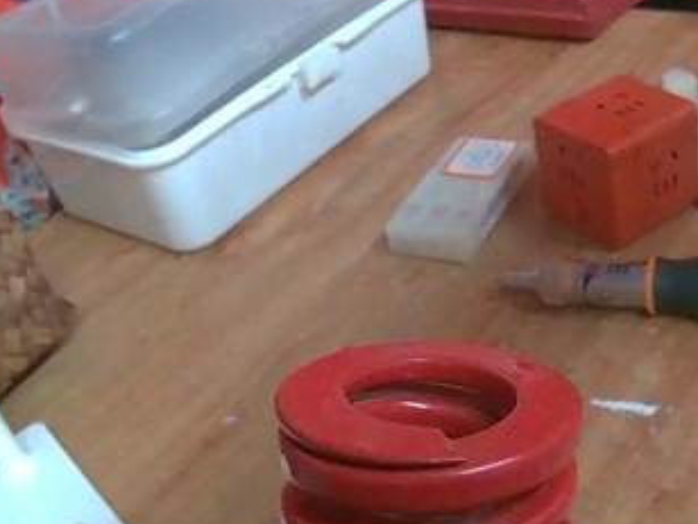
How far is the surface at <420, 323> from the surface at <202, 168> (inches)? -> 6.2 in
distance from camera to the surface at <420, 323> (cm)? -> 42.9 cm
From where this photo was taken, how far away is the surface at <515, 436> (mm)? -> 75 mm
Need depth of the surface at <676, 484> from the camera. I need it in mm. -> 318 mm
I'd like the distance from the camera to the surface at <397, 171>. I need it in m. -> 0.551 m
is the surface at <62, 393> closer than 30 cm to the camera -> No
